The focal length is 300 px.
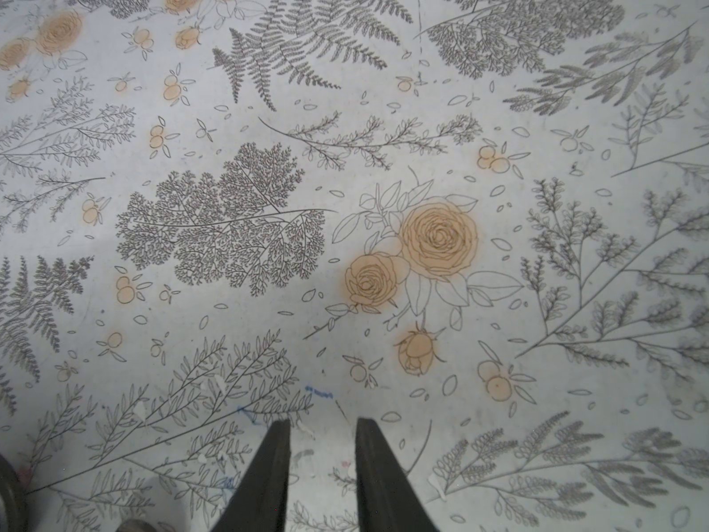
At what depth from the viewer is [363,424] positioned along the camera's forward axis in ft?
0.304

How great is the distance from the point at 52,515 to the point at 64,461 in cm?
2.3

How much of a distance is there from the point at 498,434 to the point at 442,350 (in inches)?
1.53

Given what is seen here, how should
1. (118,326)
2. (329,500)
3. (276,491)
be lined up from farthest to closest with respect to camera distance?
(118,326) > (329,500) > (276,491)

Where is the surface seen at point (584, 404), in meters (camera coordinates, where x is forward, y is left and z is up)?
(0.141, -0.098, -0.056)

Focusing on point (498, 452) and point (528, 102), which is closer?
point (498, 452)

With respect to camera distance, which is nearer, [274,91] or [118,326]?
[118,326]

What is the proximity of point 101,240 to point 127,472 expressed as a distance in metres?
0.122

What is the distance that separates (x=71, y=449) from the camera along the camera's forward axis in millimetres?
140

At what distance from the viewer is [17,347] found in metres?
0.153

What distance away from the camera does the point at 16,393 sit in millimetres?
147

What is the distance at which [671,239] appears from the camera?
15.7 centimetres

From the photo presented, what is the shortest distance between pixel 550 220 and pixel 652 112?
3.08 inches

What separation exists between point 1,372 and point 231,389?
141 mm

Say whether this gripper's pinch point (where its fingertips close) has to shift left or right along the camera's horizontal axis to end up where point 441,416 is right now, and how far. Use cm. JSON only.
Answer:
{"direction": "right", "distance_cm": 4.9}

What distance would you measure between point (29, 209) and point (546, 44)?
1.103ft

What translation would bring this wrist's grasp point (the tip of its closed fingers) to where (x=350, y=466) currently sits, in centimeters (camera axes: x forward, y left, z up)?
(4.2, -0.8, -3.5)

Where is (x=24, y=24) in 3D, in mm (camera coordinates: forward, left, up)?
(210, 265, 181)

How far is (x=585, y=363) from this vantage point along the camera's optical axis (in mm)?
145

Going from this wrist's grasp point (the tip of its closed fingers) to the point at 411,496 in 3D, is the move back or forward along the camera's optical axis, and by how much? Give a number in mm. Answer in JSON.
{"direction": "back", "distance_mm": 28}

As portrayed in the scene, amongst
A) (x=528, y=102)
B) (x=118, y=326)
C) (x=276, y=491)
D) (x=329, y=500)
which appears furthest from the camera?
(x=528, y=102)

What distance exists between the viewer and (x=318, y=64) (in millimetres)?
190

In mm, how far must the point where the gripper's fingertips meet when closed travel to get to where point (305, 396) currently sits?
52

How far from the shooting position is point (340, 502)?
0.438 ft

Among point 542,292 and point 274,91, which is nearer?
point 542,292

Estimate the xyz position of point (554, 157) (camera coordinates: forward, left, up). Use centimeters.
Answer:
(16.9, -10.3, 5.3)

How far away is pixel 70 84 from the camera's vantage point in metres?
0.195
